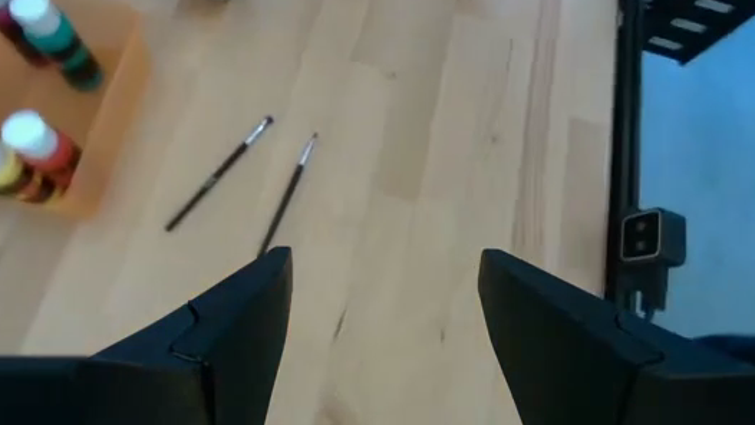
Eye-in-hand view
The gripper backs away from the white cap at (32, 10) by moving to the right.
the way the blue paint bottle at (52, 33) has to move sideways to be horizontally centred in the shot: right.
